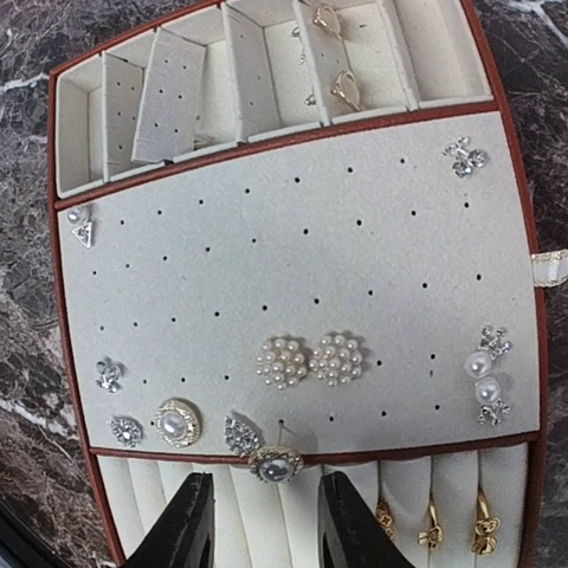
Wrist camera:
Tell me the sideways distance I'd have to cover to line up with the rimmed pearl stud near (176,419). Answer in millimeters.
For the rimmed pearl stud near (176,419): 27 millimeters left.
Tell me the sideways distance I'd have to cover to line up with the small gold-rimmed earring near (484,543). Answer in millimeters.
For the small gold-rimmed earring near (484,543): 66 millimeters right.
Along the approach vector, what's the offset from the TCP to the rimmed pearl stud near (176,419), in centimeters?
The rimmed pearl stud near (176,419): 2.6 centimeters.
